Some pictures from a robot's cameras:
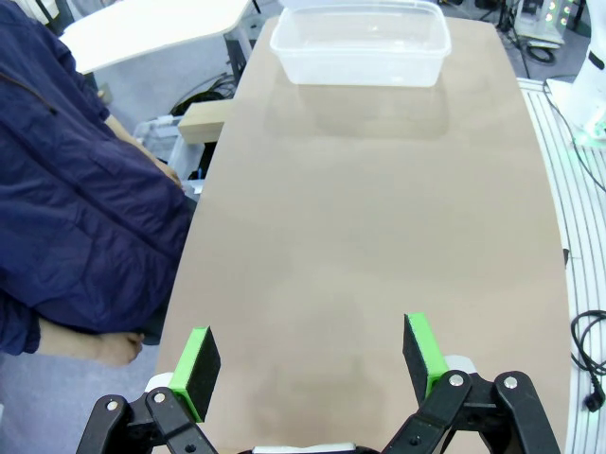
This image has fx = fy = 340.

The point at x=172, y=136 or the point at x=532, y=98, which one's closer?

point at x=532, y=98

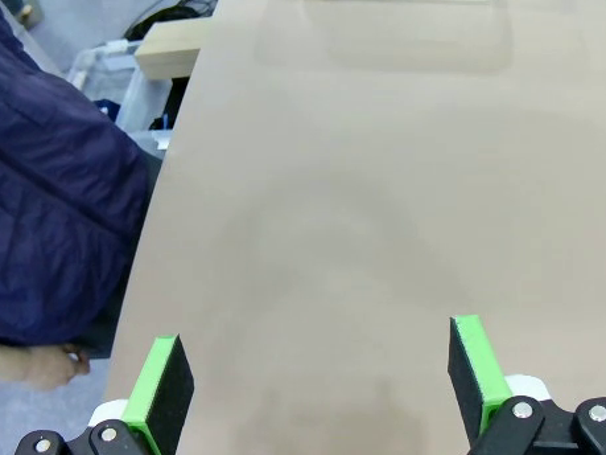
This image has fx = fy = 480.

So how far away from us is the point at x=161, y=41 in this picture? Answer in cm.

160.9

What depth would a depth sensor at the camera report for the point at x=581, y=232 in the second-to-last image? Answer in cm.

55.7

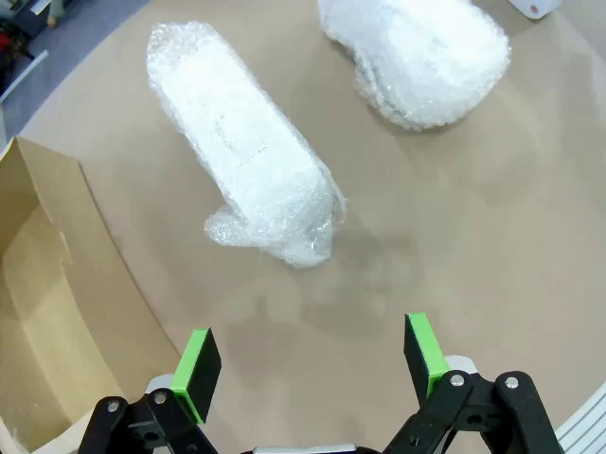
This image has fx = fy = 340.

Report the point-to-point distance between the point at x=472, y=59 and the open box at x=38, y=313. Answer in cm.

44.4

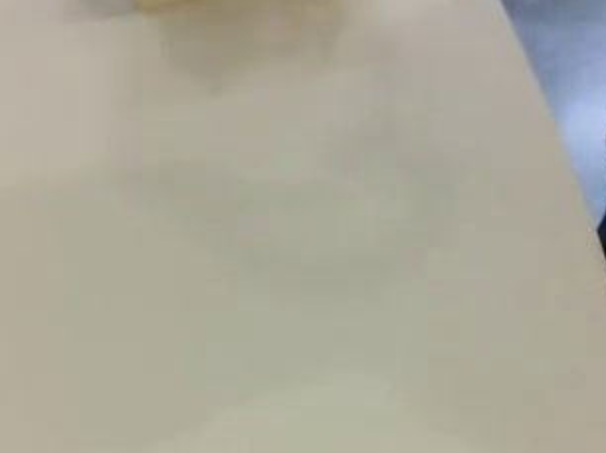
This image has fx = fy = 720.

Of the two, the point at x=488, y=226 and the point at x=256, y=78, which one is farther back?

point at x=256, y=78

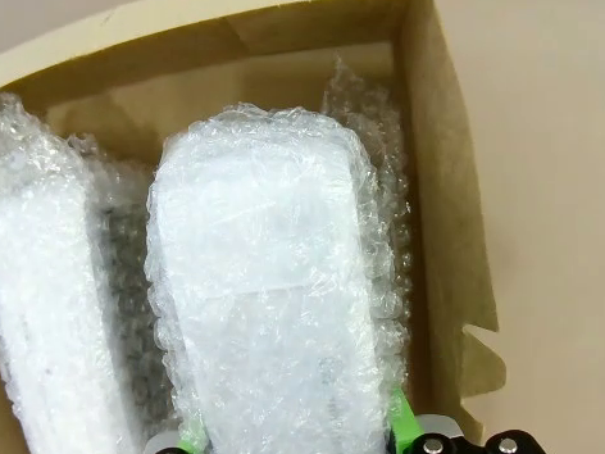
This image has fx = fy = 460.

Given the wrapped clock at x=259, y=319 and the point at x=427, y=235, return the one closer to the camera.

wrapped clock at x=259, y=319

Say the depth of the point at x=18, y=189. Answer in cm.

13.6

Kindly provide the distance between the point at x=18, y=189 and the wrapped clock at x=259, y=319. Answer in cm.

9.7

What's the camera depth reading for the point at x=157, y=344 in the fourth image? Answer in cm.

49.9

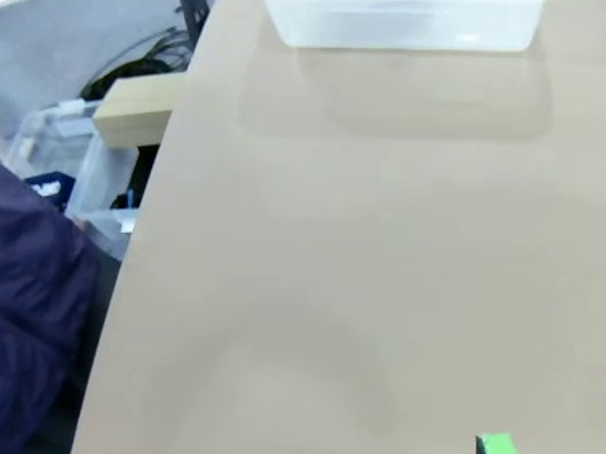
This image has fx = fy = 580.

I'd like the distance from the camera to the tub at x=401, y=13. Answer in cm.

59.1

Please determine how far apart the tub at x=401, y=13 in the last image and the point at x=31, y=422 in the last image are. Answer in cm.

60.3

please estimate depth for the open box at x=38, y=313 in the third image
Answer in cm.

28.4

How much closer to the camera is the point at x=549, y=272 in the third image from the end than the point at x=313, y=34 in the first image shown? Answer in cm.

17.8

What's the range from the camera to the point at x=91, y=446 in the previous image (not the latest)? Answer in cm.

14.4

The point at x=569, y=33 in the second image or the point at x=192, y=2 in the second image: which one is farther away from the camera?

point at x=192, y=2 in the second image

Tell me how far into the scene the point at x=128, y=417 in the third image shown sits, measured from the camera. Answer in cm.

8.8

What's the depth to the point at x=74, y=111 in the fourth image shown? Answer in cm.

62.5

